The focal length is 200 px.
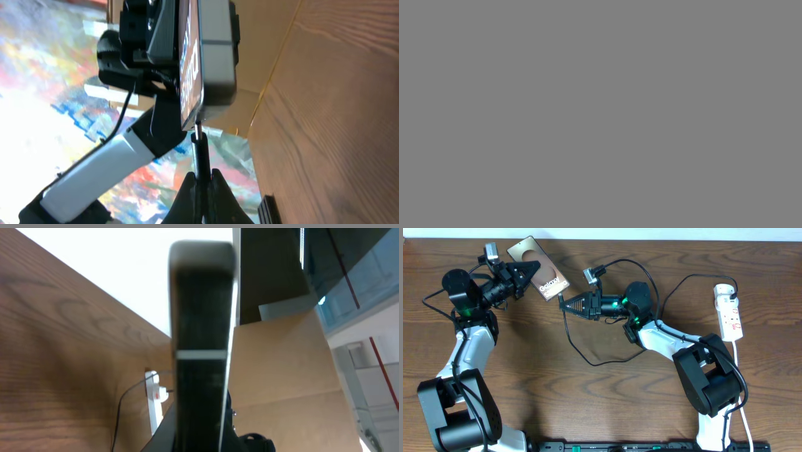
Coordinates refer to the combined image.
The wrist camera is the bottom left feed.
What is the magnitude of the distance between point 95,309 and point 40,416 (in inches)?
10.75

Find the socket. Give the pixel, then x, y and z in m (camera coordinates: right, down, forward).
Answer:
(152, 408), at (-0.160, 0.228, 0.673)

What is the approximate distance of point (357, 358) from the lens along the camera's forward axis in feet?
10.087

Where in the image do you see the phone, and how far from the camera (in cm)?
(201, 334), 4.7 cm

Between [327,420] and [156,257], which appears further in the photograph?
[327,420]

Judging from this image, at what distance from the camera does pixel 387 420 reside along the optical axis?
275.3cm

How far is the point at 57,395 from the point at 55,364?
0.176 ft

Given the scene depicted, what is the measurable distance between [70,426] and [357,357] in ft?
12.443

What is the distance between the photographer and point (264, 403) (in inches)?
38.87

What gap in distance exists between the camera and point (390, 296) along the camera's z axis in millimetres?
1976

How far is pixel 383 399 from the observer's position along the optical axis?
282.7 centimetres

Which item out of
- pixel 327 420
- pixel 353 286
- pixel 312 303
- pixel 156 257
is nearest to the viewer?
pixel 156 257

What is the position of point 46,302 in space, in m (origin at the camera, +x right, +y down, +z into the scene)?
(-0.276, -0.068, 0.358)

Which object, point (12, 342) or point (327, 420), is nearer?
point (12, 342)

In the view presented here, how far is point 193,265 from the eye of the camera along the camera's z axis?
0.041 metres

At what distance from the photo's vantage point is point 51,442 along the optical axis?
0.313 meters

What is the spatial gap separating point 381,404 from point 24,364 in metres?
3.862

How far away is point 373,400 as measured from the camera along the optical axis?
2.858 metres

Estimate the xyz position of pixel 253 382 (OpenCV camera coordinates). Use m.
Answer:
(0.264, 0.210, 1.021)
